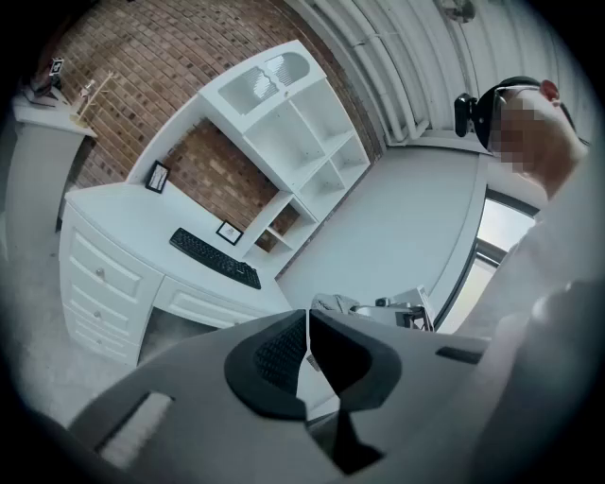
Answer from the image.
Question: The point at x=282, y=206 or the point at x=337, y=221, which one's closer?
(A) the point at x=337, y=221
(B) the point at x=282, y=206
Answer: (B)

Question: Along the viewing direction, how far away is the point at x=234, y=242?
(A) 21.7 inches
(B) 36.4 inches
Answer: (B)

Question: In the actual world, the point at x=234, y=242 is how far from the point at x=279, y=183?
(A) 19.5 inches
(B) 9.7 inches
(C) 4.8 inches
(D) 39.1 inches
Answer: (A)

